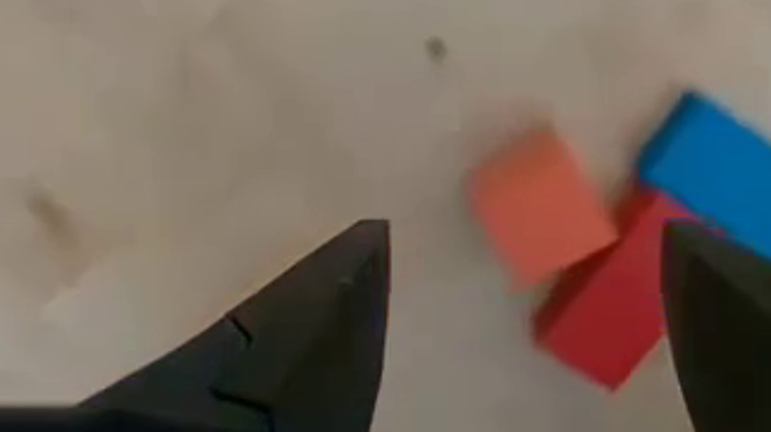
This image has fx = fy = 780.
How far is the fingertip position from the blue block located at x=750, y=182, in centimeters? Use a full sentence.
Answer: Measured at the fingertips, my distance to the blue block located at x=750, y=182 is 13.5 centimeters.
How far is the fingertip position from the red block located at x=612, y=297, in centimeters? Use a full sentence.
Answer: Measured at the fingertips, my distance to the red block located at x=612, y=297 is 13.2 centimeters.
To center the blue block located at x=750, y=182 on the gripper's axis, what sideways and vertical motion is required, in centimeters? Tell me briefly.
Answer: Move the gripper 7.5 centimeters right and 4.0 centimeters down.
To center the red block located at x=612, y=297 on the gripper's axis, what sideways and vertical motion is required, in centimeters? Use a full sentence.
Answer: It's 3.7 centimeters right and 7.6 centimeters down in the gripper's frame.
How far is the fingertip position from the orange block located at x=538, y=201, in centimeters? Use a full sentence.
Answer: Measured at the fingertips, my distance to the orange block located at x=538, y=201 is 9.9 centimeters.
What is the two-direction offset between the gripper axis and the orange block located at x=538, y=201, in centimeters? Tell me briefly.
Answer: It's 1.2 centimeters right and 3.8 centimeters down.
